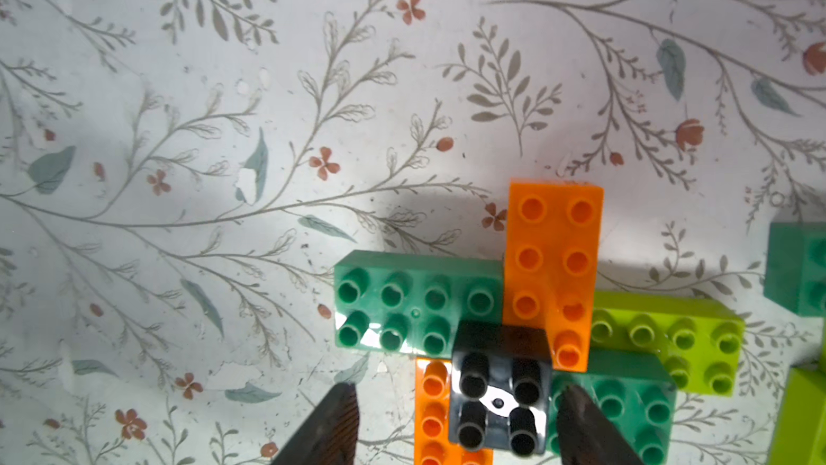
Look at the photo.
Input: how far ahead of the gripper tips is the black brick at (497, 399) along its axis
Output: 0.9 cm
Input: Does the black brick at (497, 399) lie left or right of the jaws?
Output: right
